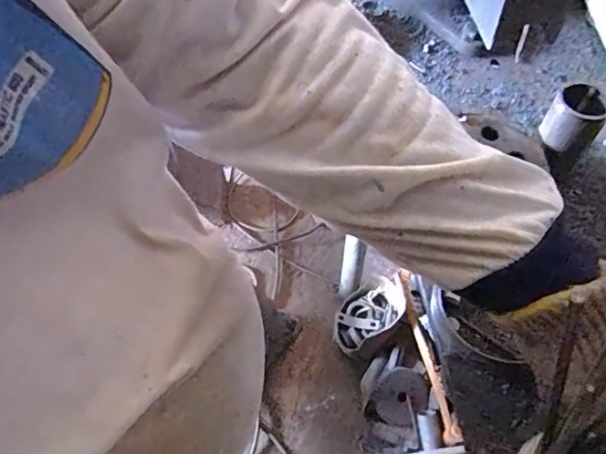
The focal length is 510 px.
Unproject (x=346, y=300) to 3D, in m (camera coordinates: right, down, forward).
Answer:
(0.108, 0.184, 1.279)

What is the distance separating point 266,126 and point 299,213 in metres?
1.214

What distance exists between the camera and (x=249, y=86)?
0.827ft

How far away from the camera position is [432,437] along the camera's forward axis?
42.64 inches

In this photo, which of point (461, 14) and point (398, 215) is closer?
point (398, 215)

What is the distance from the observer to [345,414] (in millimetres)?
1182

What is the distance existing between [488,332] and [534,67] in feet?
0.994

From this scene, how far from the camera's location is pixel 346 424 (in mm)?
1168

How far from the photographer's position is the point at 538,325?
0.254 metres

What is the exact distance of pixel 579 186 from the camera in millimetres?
448

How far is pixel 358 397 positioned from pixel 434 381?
0.184 metres

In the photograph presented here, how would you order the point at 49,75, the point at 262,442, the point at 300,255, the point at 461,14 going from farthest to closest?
1. the point at 300,255
2. the point at 262,442
3. the point at 461,14
4. the point at 49,75

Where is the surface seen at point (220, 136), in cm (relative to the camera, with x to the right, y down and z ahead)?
(-4.3, -4.7, 26.7)

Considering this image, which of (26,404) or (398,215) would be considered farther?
(398,215)

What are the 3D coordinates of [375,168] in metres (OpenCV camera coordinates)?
(0.035, -0.029, 0.248)

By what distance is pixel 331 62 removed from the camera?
245mm

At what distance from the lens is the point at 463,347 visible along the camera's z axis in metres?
0.361

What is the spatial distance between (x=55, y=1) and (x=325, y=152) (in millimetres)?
131

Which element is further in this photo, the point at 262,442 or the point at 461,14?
the point at 262,442

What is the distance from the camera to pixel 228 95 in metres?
0.254

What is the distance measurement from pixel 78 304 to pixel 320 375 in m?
1.079

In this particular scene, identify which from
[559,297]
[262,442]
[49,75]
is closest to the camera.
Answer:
[49,75]

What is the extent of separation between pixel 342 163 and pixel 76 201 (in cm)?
12.6
